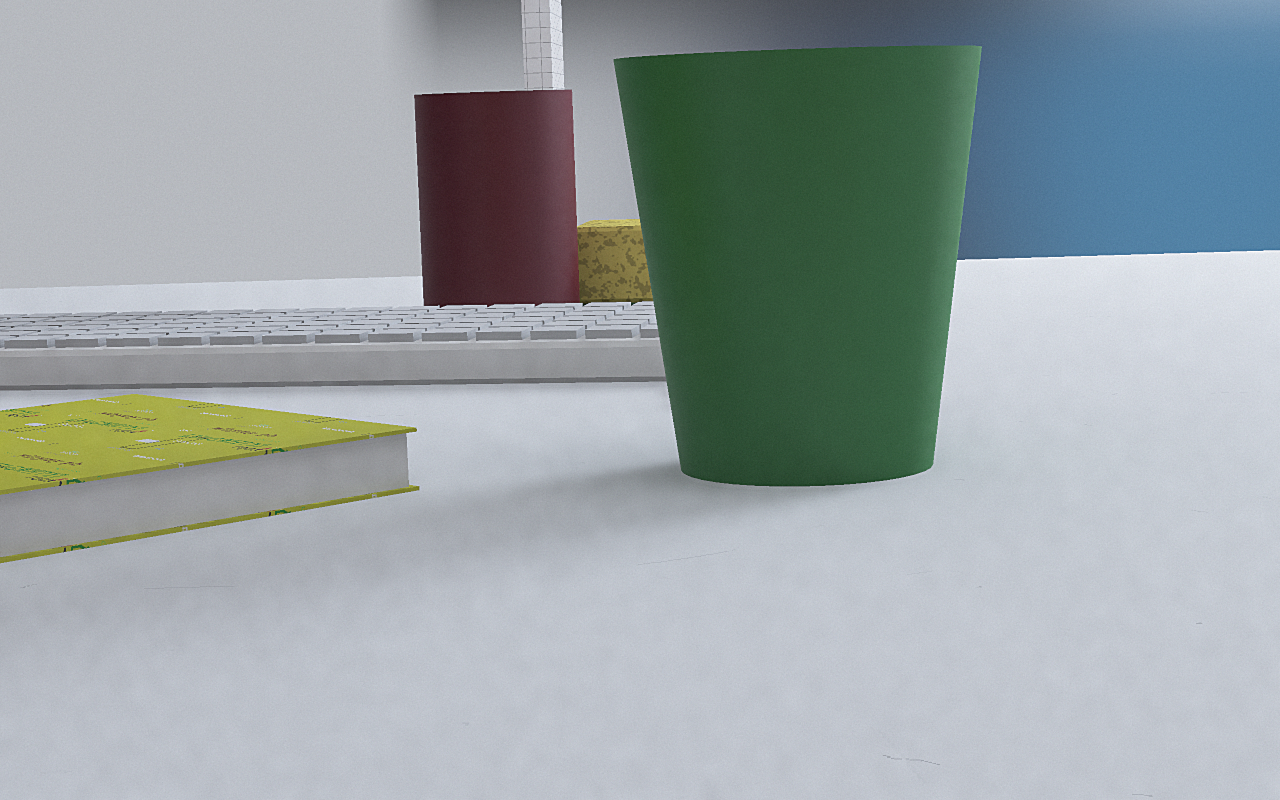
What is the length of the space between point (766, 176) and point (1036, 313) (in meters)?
0.460

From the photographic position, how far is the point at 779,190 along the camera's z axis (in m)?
0.532

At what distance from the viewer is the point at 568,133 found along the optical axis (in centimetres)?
97.9

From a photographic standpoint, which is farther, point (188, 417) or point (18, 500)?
point (188, 417)

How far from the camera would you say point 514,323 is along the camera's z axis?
81.6 centimetres

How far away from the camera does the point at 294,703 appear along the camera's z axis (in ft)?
1.183

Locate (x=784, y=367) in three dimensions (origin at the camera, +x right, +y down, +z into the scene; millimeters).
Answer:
(34, -8, 543)

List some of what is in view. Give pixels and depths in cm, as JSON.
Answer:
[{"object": "mug", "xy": [497, 197], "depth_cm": 95.9}]

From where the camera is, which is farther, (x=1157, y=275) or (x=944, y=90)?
(x=1157, y=275)

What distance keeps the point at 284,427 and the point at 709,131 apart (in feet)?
0.424

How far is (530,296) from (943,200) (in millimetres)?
435

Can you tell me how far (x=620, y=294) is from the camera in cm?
102.0

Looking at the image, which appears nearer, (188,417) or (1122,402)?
(188,417)

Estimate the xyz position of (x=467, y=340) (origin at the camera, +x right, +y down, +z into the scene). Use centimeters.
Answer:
(-5.9, -2.0, 78.9)

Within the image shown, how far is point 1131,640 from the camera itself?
15.11 inches

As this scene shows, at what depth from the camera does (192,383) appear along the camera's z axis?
797 mm

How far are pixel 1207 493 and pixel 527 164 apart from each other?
0.488 metres

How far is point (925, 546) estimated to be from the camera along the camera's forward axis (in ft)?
1.544
